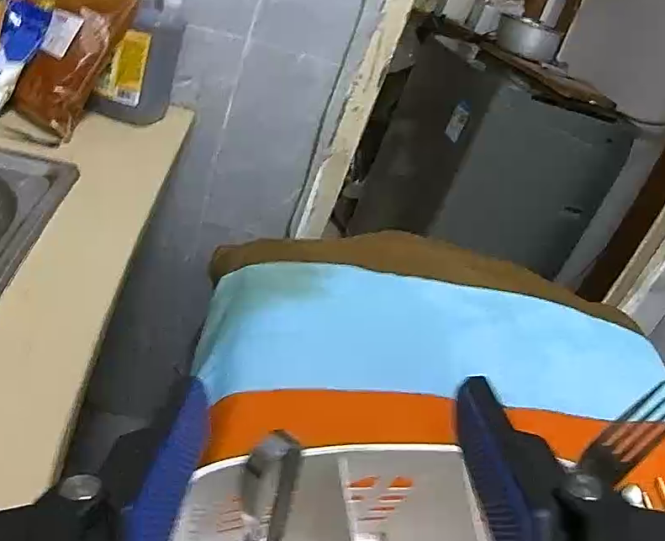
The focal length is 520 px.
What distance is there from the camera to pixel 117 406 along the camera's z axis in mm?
1062

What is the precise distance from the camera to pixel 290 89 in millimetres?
697

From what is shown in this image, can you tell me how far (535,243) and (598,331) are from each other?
876 millimetres

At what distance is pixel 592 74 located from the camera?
4.869 ft

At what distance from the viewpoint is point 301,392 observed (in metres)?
0.356

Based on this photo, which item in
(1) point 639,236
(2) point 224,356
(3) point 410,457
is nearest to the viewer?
(3) point 410,457

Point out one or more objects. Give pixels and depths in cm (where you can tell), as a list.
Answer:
- doorway (593, 2): 149.8 cm
- fork (636, 428)
- small metal utensil (270, 508)
- beige counter (64, 339): 32.7 cm

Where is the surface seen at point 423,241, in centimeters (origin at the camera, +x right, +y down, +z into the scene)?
(10.3, -3.2, 58.2)

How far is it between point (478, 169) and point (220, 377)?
994mm

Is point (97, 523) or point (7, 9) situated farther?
point (7, 9)

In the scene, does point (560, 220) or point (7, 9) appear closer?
point (7, 9)

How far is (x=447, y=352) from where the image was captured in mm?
438

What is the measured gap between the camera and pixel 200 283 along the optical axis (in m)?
0.885

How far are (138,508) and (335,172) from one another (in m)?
0.746

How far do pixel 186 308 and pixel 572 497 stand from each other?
0.900m

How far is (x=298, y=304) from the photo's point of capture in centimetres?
43.1

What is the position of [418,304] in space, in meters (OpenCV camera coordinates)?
(0.080, 0.032, 0.479)

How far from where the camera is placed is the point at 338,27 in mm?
647
